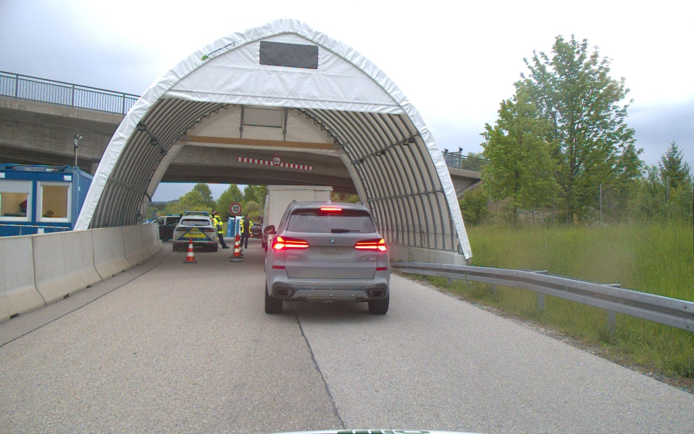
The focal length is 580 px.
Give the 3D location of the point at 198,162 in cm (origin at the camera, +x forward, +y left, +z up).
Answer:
(3576, 942, 300)

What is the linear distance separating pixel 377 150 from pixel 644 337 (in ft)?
50.2

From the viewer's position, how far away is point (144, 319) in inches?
341

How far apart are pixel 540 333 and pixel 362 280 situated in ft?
8.51

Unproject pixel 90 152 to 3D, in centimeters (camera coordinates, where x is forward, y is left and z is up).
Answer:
(3180, 1431, 314)

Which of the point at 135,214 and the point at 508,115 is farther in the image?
the point at 508,115

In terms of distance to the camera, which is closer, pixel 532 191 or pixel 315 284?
pixel 315 284

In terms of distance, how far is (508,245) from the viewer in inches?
671

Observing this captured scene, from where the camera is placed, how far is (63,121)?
29789mm

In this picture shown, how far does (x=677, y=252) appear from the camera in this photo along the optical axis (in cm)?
1100

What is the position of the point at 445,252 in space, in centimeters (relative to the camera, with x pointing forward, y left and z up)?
(1771, -281, -114)

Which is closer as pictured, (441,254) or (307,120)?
(441,254)

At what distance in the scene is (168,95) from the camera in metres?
15.3

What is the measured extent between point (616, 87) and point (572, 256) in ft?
78.7

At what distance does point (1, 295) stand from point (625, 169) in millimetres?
30872

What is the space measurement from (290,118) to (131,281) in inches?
546

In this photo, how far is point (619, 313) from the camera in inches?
318

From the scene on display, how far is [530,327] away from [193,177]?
135ft

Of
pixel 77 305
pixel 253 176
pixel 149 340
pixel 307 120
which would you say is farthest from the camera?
pixel 253 176

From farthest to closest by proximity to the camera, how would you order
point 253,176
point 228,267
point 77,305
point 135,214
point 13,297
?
point 253,176 → point 135,214 → point 228,267 → point 77,305 → point 13,297

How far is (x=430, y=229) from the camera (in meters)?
19.9

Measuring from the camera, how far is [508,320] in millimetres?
9096

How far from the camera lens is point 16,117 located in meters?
28.8
